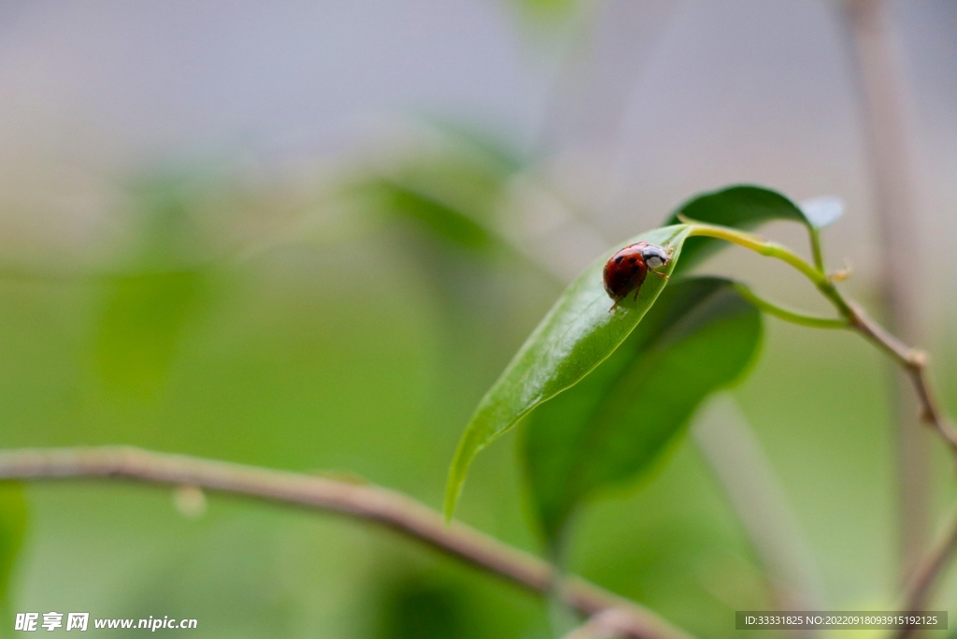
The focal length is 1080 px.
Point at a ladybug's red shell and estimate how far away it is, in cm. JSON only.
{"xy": [625, 271], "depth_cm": 9.5}
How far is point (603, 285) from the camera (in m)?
0.095
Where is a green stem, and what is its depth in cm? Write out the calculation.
Location: (774, 253)
Edges: (682, 218), (852, 311)
Span in pixels = sqrt((852 - 682)^2 + (311 - 218)^2) = 194 px
True span ≈ 1.7 cm
Distance = focal length * true span / span in pixels = 1080 * 1.7 / 194 = 9.5 cm
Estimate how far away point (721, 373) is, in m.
0.124
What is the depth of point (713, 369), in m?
0.124
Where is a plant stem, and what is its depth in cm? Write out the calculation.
Location: (789, 312)
Edges: (735, 289), (849, 326)
Span in pixels = sqrt((849 - 735)^2 + (326 - 289)^2) = 120 px
True span ≈ 1.2 cm
Distance = focal length * true span / span in pixels = 1080 * 1.2 / 120 = 10.8 cm
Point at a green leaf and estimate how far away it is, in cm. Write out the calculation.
Location: (560, 354)
Edges: (445, 512), (680, 225)
Span in pixels = sqrt((680 - 445)^2 + (512 - 225)^2) = 371 px
True span ≈ 3.2 cm
Distance = focal length * true span / span in pixels = 1080 * 3.2 / 371 = 9.3 cm
